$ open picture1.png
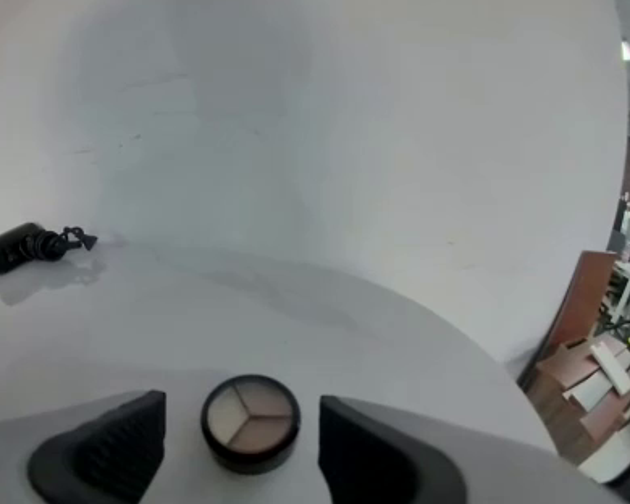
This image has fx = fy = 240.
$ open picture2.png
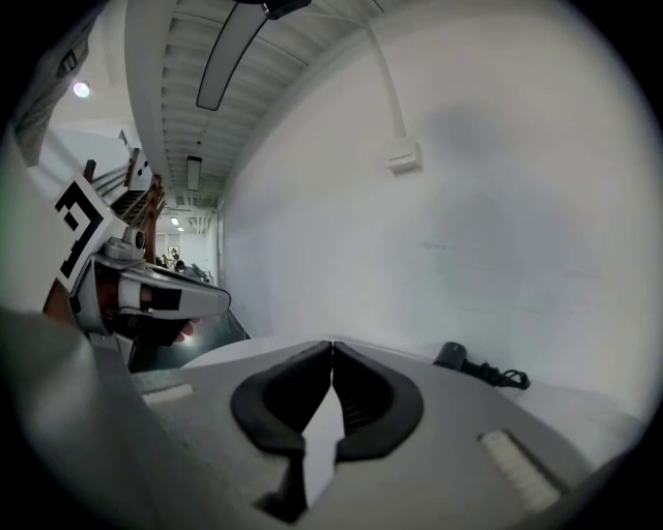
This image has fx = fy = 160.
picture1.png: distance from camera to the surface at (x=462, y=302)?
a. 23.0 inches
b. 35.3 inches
a
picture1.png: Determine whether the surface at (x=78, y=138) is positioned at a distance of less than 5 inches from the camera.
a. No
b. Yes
a
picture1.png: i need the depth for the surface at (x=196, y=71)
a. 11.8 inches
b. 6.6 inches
a
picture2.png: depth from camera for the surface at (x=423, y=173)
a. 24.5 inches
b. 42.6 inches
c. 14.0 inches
c
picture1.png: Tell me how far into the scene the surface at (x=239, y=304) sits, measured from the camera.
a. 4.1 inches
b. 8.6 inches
b
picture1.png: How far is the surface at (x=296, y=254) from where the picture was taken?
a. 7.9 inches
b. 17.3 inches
b
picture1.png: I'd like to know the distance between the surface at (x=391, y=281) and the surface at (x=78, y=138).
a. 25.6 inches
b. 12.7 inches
a
